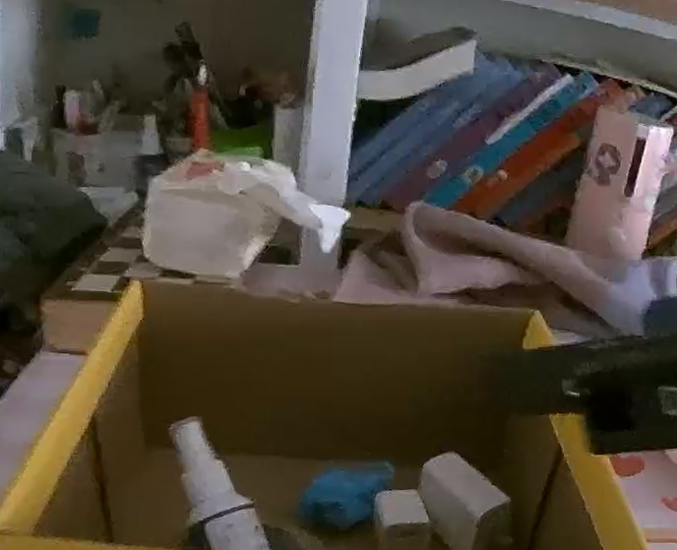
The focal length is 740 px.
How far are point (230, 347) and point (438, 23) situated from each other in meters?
0.644

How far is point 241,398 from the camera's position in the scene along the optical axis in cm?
44.4

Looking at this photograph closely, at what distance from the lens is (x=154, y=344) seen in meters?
0.430

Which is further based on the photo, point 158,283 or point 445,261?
point 445,261

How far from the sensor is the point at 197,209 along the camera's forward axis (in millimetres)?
573

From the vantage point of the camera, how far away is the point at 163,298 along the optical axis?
16.54 inches

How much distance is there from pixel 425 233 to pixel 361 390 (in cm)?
27.8

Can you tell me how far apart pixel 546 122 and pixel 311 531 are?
0.547 m

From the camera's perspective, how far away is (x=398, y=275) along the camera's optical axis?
2.197 feet

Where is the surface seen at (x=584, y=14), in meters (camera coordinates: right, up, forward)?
(0.261, 0.302, 0.754)

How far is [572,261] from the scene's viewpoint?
2.169 ft

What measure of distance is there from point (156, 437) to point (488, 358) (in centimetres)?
21.5

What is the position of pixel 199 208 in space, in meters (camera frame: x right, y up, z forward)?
(-0.109, 0.055, 0.573)

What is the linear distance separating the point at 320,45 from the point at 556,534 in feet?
1.668

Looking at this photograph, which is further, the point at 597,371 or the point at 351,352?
the point at 351,352

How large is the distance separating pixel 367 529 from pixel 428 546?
0.121 ft

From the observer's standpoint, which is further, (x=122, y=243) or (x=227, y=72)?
(x=227, y=72)

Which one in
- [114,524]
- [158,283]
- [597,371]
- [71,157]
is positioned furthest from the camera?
[71,157]

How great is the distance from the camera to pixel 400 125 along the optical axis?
795 mm

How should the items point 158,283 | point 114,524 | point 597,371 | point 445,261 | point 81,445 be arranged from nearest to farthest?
1. point 597,371
2. point 81,445
3. point 114,524
4. point 158,283
5. point 445,261

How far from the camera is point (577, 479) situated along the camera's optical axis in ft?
1.008

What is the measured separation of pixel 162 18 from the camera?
3.125 feet

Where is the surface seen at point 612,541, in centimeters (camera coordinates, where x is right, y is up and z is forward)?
(10.6, -10.1, 25.6)
